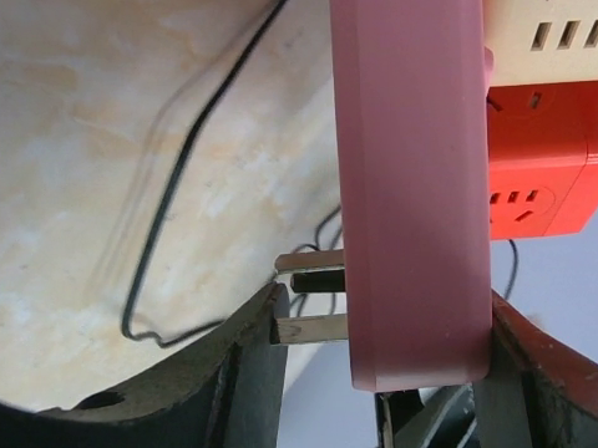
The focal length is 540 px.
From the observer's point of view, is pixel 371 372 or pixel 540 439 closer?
pixel 540 439

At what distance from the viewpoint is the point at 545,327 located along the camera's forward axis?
770 mm

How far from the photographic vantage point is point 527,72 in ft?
0.402

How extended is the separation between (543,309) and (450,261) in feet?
2.500

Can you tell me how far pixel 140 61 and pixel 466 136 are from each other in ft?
0.307

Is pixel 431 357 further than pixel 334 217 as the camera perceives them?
No

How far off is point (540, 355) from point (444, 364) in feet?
0.086

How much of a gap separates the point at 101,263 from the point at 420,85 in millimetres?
140

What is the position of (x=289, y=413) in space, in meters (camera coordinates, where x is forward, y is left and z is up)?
(0.837, 0.012, -0.291)

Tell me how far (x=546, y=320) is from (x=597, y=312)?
0.077 metres

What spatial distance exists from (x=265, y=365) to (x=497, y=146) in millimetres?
95

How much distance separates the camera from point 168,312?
273 mm

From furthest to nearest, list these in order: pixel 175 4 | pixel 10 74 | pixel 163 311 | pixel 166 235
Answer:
1. pixel 163 311
2. pixel 166 235
3. pixel 175 4
4. pixel 10 74

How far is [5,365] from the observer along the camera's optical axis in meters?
0.191

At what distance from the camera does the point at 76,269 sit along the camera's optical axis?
18.8cm

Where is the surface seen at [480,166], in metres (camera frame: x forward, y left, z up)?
(0.102, -0.036, 0.011)

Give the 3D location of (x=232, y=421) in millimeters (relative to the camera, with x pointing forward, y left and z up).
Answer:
(84, 10, -30)

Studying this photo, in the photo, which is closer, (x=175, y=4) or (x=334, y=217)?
(x=175, y=4)

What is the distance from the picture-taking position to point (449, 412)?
249mm

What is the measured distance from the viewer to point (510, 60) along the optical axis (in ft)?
0.391

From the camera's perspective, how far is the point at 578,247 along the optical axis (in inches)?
30.61

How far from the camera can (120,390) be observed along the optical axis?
0.078 m

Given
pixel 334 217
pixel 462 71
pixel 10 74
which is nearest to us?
pixel 462 71
